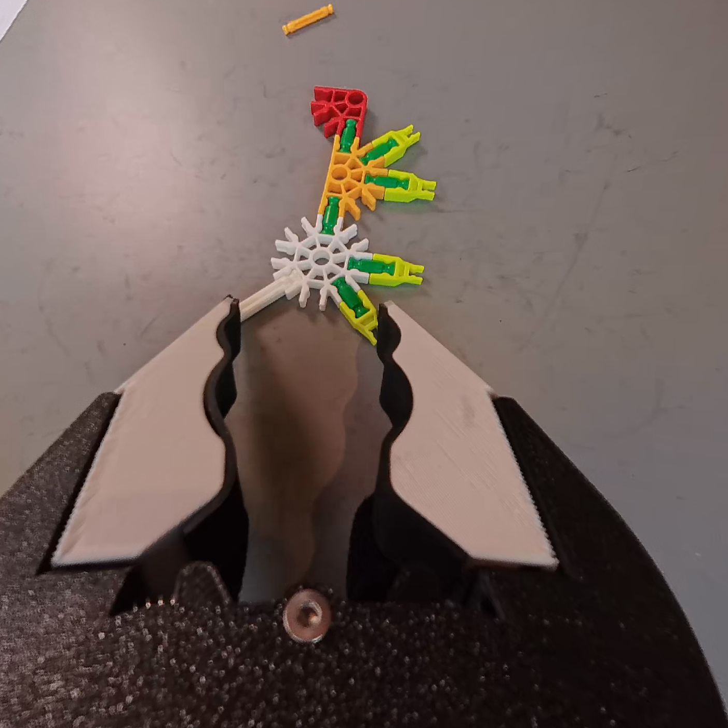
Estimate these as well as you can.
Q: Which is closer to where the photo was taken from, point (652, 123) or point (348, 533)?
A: Point (348, 533) is nearer.
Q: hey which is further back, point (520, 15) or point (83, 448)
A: Looks like point (520, 15).
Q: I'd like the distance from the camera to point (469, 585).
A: I'd estimate 0.07 m.
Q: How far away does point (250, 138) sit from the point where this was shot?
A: 0.17 m, roughly.
